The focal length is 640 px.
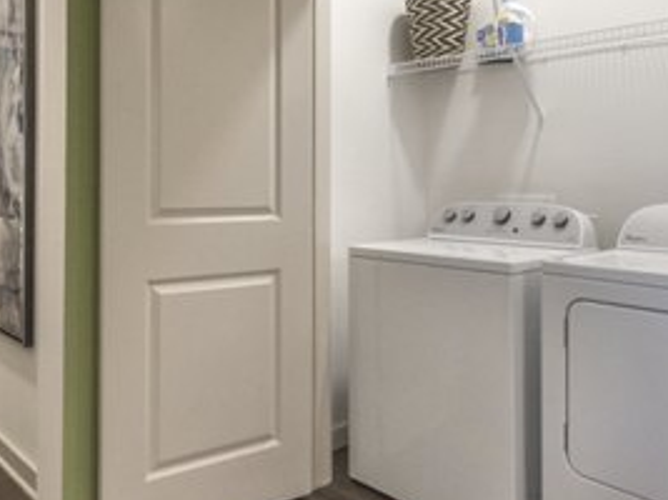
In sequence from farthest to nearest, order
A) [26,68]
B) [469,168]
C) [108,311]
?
[469,168] → [26,68] → [108,311]

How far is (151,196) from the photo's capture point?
1772mm

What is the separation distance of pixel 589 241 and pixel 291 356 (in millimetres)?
1038

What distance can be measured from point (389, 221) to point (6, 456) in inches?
69.6

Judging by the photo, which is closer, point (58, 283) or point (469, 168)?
point (58, 283)

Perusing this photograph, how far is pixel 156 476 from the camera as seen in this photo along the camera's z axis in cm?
185

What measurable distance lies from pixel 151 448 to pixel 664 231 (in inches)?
64.2

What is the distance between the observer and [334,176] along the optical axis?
2.52 m

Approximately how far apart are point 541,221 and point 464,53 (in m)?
0.76

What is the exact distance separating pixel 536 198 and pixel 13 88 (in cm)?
199

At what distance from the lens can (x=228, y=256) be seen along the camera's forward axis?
76.6 inches

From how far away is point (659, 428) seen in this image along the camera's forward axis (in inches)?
65.6

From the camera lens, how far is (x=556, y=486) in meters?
1.85

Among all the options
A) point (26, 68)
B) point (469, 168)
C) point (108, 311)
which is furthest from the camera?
point (469, 168)

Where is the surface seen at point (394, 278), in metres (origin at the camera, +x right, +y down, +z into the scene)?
(0.18, 0.09, 2.16)

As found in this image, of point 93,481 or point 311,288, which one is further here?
point 311,288

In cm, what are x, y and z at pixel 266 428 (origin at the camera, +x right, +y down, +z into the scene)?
(-23, 57, 210)

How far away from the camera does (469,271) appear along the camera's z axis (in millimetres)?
1966

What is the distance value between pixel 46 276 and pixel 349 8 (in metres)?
1.57

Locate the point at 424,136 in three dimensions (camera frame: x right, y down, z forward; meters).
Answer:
(0.38, -0.51, 2.86)

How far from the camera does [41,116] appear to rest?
174 cm

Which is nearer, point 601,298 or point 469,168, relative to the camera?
point 601,298

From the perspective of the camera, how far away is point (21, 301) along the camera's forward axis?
2.16m
